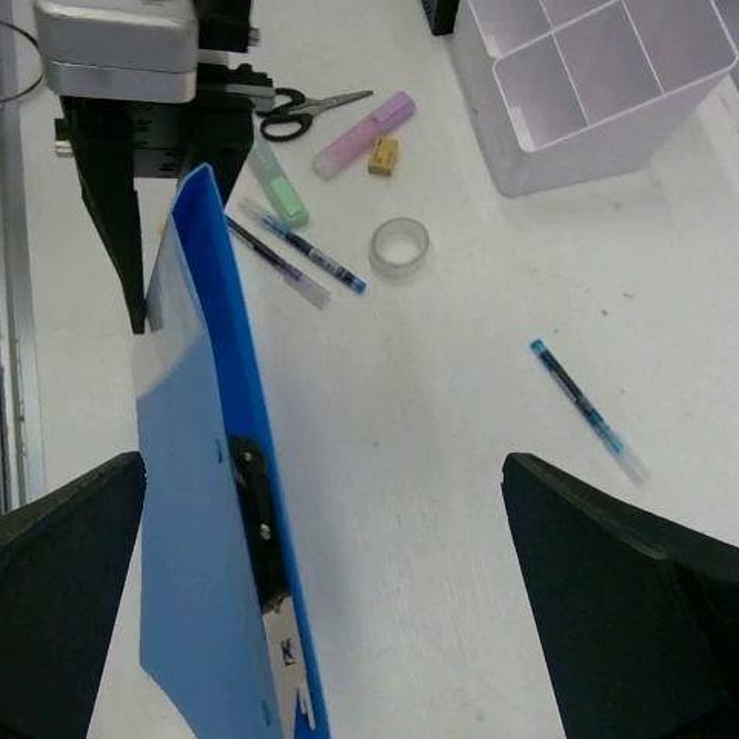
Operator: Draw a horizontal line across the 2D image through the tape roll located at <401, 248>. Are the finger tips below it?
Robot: yes
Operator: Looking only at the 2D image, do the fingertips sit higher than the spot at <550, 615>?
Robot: yes
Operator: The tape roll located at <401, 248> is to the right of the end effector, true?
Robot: yes
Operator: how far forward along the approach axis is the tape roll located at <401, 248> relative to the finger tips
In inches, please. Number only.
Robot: 14.2
